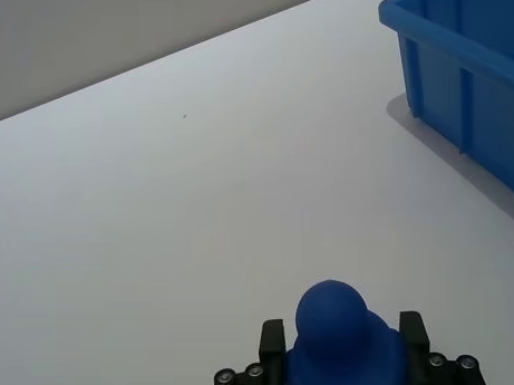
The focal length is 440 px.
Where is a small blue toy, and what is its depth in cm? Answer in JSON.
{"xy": [340, 344], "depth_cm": 15.0}
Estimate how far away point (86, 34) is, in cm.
40.8
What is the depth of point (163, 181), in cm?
28.4
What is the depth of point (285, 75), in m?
0.348
